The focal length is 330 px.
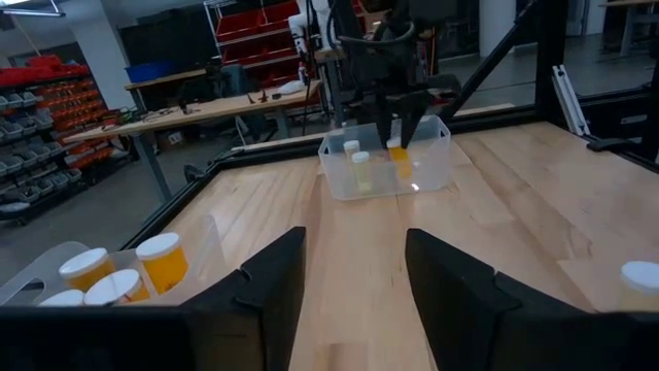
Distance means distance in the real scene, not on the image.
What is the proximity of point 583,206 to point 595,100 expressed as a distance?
1.405 ft

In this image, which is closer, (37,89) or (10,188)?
(10,188)

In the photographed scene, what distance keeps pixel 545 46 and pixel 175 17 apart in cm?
472.9

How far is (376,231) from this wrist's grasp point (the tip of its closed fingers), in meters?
0.332

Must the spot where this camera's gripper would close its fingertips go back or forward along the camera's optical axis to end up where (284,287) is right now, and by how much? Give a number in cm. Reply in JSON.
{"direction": "back", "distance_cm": 3.4}

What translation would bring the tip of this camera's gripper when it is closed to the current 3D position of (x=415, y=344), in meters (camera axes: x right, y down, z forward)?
(0.058, 0.109, 0.163)

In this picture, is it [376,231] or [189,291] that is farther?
[376,231]

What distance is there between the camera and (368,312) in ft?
1.030

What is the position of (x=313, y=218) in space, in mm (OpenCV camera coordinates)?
(-28, 45, 495)

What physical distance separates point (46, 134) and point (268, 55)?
9.140ft

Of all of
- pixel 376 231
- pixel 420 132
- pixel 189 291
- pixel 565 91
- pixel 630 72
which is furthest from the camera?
pixel 630 72

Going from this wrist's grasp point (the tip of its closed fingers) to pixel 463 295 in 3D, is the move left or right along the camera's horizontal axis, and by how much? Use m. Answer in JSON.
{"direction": "right", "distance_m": 0.018}

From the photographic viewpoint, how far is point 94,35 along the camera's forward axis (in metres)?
4.334

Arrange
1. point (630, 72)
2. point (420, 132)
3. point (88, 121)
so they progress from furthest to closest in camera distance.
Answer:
point (88, 121) → point (630, 72) → point (420, 132)

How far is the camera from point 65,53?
438.6 centimetres

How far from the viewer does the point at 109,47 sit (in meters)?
4.395

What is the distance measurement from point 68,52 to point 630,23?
7273 mm

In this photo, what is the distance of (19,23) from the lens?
4088mm

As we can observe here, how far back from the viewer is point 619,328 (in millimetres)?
38

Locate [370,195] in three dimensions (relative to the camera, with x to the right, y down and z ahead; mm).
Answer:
(59, 10, 517)

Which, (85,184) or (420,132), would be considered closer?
(420,132)

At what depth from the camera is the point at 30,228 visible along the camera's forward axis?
10.192ft

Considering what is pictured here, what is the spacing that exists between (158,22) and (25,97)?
172.1cm

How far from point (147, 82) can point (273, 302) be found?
12.728ft

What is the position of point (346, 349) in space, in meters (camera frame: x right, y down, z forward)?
(0.012, 0.136, 0.280)

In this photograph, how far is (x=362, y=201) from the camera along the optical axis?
518 mm

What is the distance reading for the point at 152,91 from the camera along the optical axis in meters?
3.457
